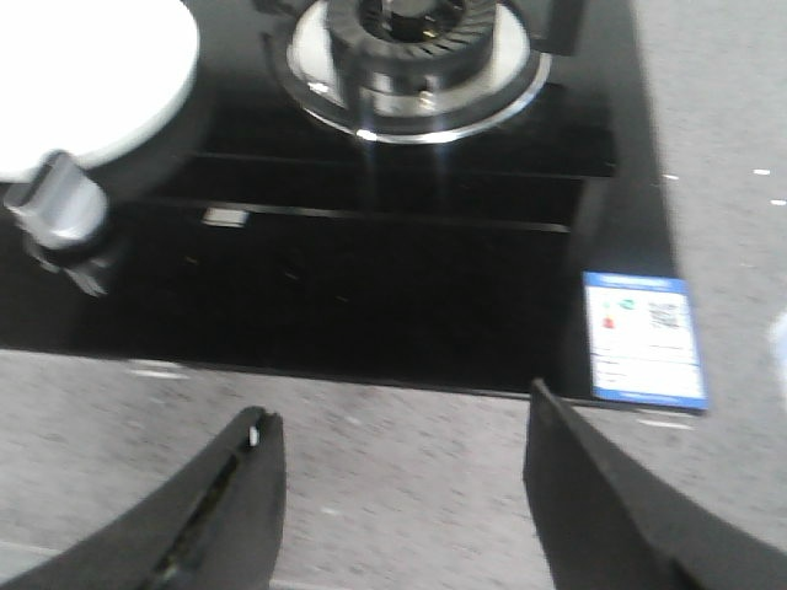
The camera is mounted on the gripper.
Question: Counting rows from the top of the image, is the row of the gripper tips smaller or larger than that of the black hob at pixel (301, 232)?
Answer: larger

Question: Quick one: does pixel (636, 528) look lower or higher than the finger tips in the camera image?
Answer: lower

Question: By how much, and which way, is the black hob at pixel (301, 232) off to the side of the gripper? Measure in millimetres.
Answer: left: 52 millimetres

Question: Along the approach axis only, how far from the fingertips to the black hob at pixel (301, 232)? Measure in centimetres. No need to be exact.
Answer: 22 centimetres

